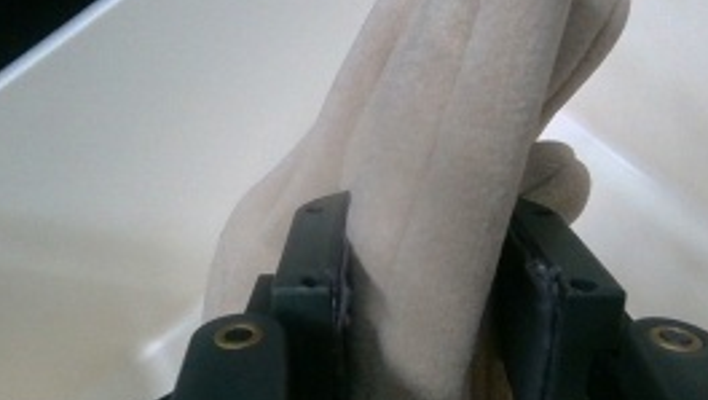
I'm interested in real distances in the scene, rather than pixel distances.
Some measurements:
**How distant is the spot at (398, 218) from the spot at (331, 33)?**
About 14.3 cm.

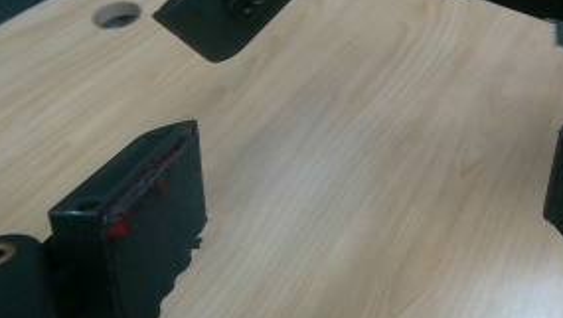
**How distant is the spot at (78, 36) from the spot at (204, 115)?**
About 18.1 cm.

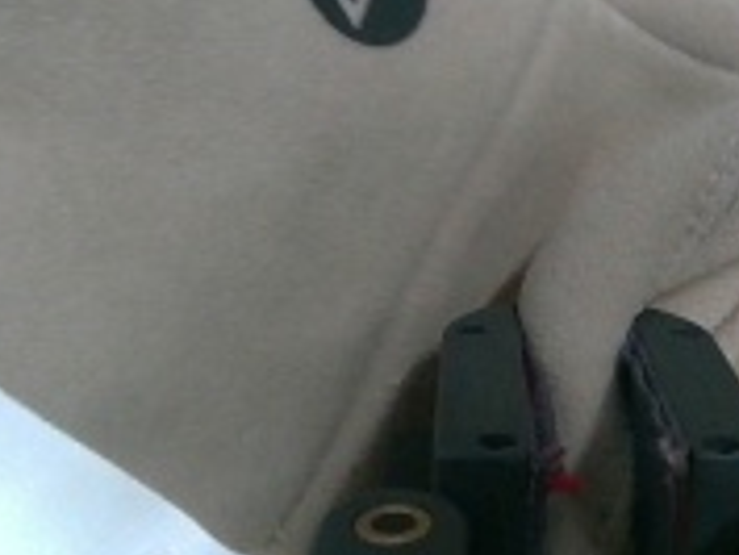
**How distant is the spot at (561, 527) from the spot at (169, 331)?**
About 5.4 cm.

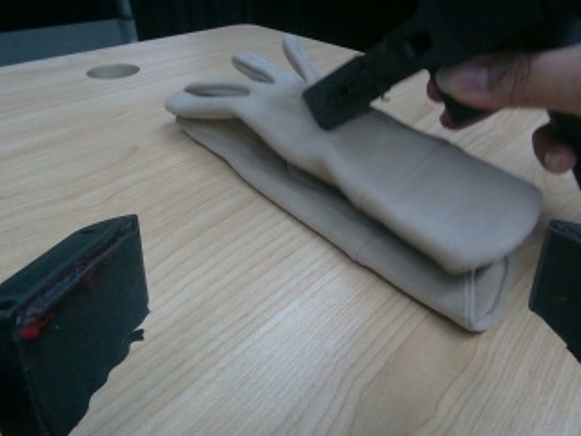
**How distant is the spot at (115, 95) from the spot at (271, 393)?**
About 30.9 cm.

